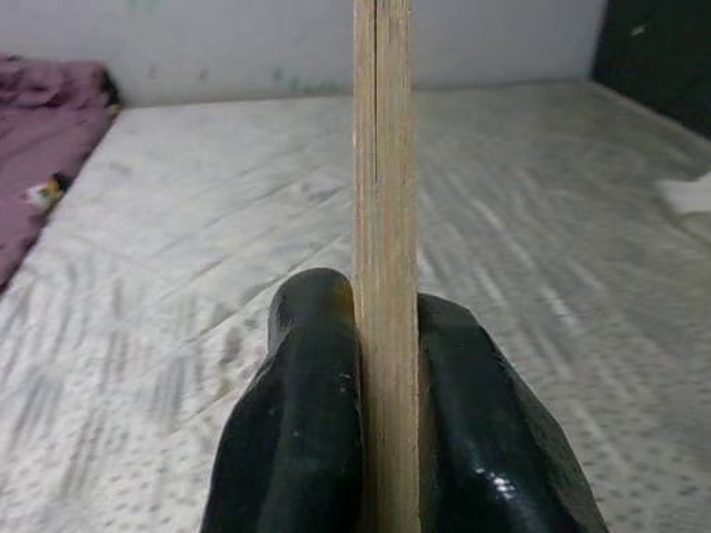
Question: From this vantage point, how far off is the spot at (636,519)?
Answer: 19.1 inches.

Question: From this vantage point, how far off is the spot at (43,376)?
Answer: 24.5 inches.

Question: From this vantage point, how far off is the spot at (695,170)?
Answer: 42.4 inches.

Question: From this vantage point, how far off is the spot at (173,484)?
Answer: 20.0 inches.

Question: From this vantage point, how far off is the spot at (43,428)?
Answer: 22.1 inches.

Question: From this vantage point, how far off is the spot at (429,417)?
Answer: 2.6 inches.

